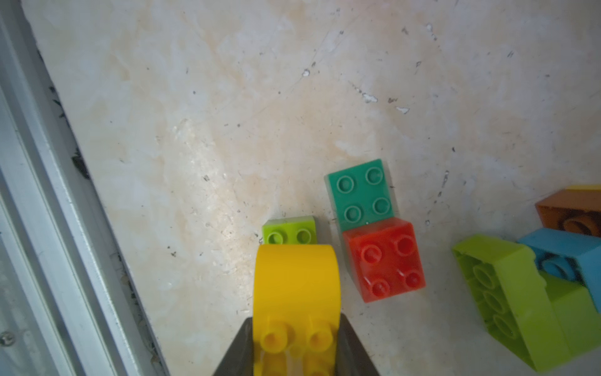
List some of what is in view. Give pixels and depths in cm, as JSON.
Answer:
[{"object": "curved yellow brick", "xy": [297, 283], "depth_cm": 7.2}, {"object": "lime square brick", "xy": [290, 231], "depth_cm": 12.0}]

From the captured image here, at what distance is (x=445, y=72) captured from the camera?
0.129 meters

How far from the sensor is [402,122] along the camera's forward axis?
5.22 inches

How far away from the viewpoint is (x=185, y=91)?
0.453 ft

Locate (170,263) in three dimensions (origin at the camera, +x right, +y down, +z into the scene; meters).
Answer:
(-0.088, 0.041, 0.147)

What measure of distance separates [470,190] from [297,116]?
118mm

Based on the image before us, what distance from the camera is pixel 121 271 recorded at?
0.505ft

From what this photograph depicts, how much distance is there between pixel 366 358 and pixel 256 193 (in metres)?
0.102

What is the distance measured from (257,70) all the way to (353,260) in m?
0.122

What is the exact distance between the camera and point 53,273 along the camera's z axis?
0.149 metres

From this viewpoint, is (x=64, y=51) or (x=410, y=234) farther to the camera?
(x=64, y=51)

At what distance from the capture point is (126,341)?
152 mm

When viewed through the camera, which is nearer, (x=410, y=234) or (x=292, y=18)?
(x=410, y=234)

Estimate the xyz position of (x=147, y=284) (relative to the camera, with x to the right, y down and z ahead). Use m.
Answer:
(-0.106, 0.056, 0.149)

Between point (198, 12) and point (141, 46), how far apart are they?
0.043 metres

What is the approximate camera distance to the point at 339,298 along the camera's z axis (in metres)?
0.073

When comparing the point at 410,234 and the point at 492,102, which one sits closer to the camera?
the point at 410,234

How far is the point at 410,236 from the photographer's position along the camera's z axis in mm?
103
